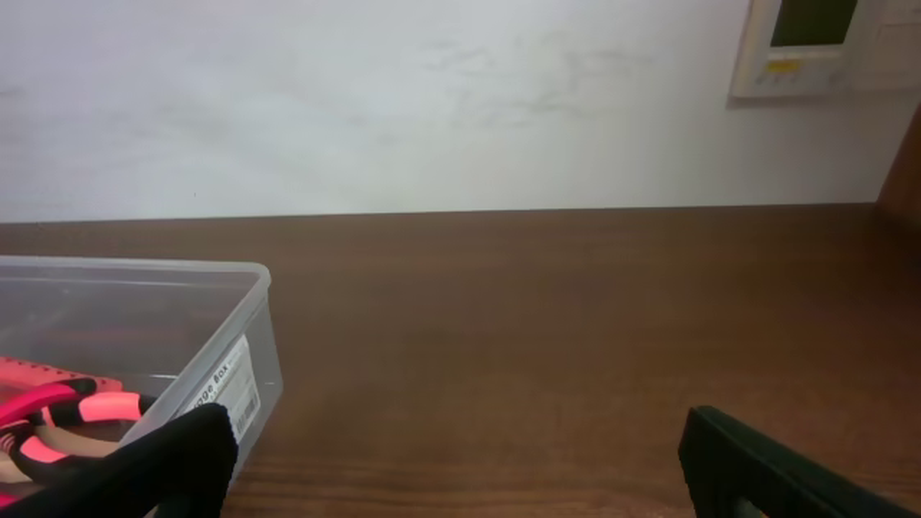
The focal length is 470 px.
Q1. Relative to where the hand is now, is the pliers seen at [72, 410] left or right?
a: right b: left
A1. b

Q2. Tell me how much farther the gripper must advance to line up with the pliers seen at [72, 410].
a: 69.1 centimetres b: 7.2 centimetres c: 32.6 centimetres d: 15.3 centimetres
A2. d

